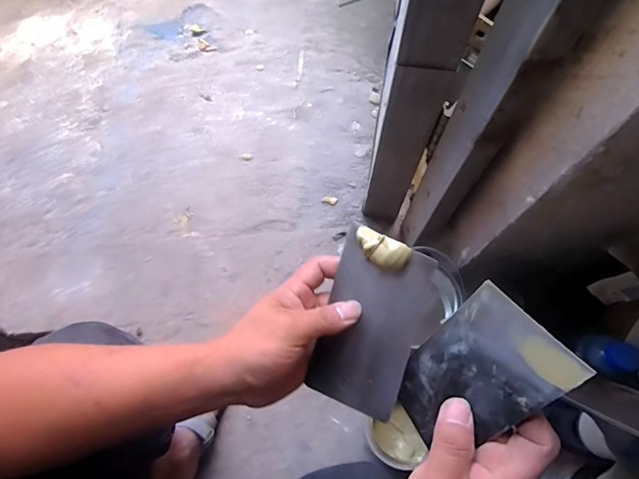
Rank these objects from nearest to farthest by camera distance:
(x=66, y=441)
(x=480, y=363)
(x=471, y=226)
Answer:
(x=480, y=363), (x=66, y=441), (x=471, y=226)

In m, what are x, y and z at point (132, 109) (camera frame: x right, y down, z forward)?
(-0.543, -0.378, 1.167)

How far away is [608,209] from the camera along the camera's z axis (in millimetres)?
502

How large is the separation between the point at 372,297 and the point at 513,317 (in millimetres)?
103

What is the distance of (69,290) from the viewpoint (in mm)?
869

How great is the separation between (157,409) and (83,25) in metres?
1.579

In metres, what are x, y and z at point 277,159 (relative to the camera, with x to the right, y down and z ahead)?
(-0.108, -0.204, 1.028)

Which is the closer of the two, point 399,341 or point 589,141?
point 399,341

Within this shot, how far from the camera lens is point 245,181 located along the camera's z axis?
0.991 metres

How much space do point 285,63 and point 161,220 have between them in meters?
0.676

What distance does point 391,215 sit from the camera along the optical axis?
0.883 metres

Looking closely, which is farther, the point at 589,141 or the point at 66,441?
the point at 589,141

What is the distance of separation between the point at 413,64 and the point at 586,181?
23.7cm

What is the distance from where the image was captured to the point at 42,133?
112.2 cm

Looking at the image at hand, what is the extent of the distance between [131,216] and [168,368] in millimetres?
750

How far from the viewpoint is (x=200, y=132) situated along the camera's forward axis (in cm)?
109.6

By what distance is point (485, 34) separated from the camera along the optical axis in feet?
1.424

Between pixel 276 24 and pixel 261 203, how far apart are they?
79.6cm

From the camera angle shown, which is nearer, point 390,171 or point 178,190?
point 390,171

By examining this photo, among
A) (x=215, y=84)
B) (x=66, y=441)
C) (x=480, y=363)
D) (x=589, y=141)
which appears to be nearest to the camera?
(x=480, y=363)

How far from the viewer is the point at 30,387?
289mm

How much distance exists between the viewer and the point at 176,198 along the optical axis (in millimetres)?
970

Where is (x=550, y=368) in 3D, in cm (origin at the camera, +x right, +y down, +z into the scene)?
(13.2, 7.3, 22.9)
